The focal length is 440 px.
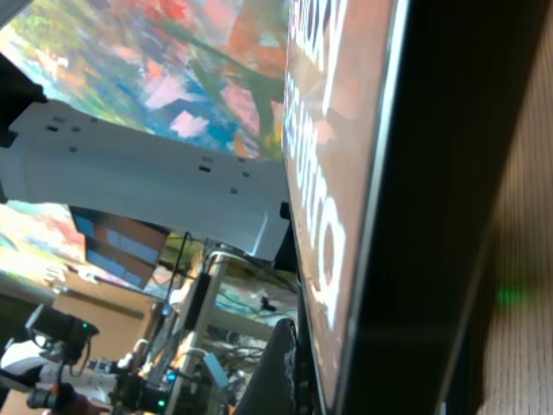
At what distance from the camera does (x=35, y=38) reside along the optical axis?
1135mm

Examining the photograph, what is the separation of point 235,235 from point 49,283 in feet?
13.126

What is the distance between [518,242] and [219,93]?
0.936m

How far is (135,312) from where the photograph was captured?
12.077ft

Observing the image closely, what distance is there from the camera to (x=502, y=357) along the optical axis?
1.010 feet

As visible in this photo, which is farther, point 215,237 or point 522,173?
point 522,173

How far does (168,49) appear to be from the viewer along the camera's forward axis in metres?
1.049

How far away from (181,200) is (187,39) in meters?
0.813

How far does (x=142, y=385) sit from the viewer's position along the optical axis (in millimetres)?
1381

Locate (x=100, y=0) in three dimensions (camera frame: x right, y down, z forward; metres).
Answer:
(-0.389, -0.460, 0.975)

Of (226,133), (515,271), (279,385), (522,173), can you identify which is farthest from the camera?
(226,133)

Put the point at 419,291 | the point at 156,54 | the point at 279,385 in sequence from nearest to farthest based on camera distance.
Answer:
1. the point at 419,291
2. the point at 279,385
3. the point at 156,54

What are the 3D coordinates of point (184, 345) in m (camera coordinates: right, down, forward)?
(-0.305, 0.460, 1.506)

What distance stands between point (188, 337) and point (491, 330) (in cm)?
136.7

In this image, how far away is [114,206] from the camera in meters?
0.305

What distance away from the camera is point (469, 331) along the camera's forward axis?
13.64 inches

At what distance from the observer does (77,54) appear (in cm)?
114.7

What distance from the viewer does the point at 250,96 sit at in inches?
44.08

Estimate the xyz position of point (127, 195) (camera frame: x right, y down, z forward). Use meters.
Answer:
(-0.099, -0.008, 0.301)

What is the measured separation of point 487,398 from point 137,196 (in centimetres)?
28.3

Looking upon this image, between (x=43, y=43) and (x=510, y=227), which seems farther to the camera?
(x=43, y=43)

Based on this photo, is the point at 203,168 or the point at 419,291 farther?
the point at 203,168

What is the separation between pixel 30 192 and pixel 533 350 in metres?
0.349
